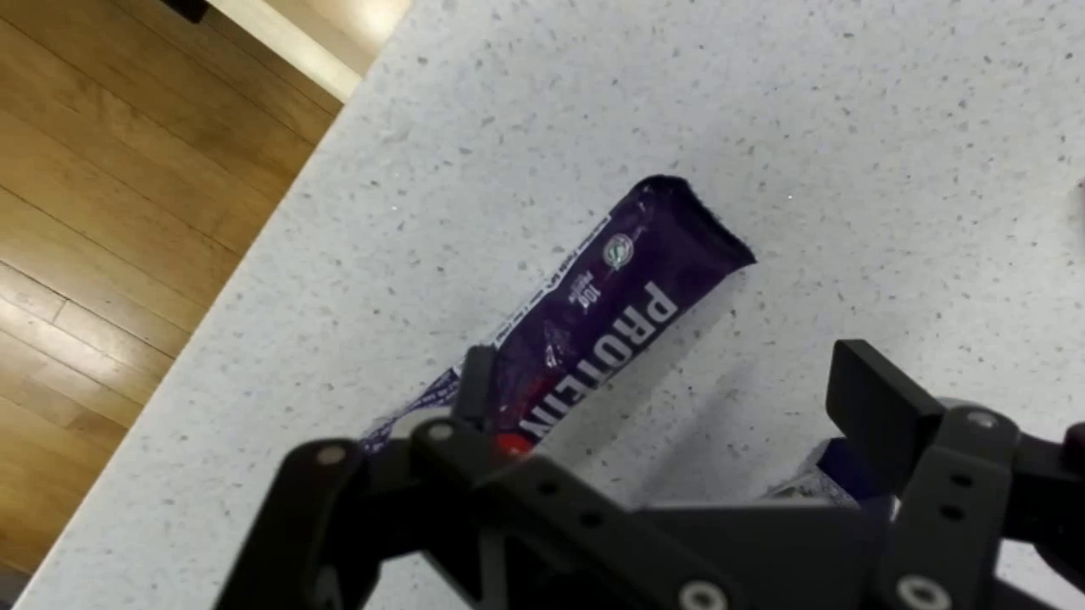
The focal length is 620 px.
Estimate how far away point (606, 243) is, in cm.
17.2
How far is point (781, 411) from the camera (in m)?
0.220
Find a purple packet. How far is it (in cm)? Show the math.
Position in the image: (657, 255)
Edges: (558, 268), (633, 357)
Span in the image = √((633 - 558)² + (357 - 268)²) = 116 px
Actual span ≈ 3.4 cm
Depth = focal length · actual span / span in the image = 620 · 3.4 / 116 = 18.2 cm
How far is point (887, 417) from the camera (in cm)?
13.2
